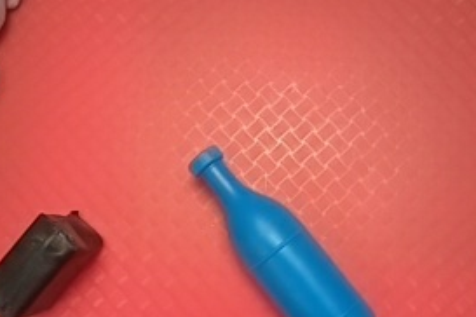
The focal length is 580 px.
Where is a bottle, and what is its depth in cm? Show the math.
Location: (283, 255)
Opposite edges: (250, 272), (305, 228)
Apparent span = √((305 - 250)² + (272 - 228)²) = 70 px
Physical span ≈ 3.3 cm
Depth = focal length × physical span / apparent span = 580 × 3.3 / 70 = 27.3 cm
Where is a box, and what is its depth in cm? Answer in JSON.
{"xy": [39, 265], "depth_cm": 25.2}
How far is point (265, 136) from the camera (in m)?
0.300
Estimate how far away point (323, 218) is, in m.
0.295
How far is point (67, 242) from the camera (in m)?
0.253
